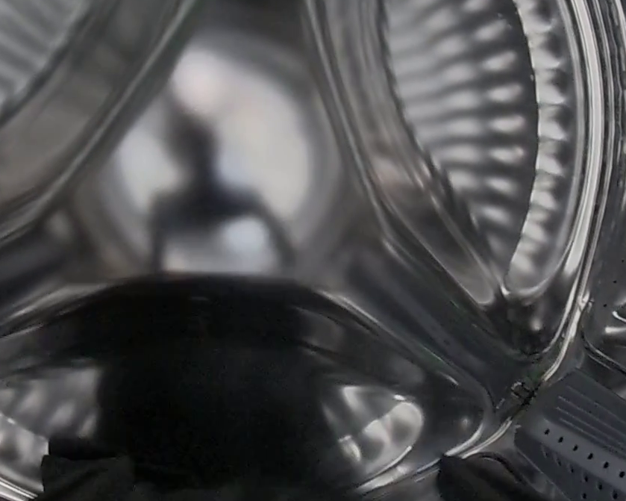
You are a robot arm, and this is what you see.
Need the closer of the spot at (1, 107) and the spot at (12, 366) to the camera. The spot at (1, 107).
Which is the more faraway one, the spot at (42, 411) or the spot at (477, 422)? The spot at (477, 422).
The spot at (477, 422) is how far from the spot at (35, 260)? 0.268 metres.
how far away is the spot at (16, 125) from the camera in this shot 0.108 metres.
Range to the spot at (35, 260)? 0.125 metres.
Distance of the spot at (45, 246) from the lens? 0.124 metres.
What's the spatial distance between the spot at (45, 246) and the spot at (1, 107)? 0.053 metres.
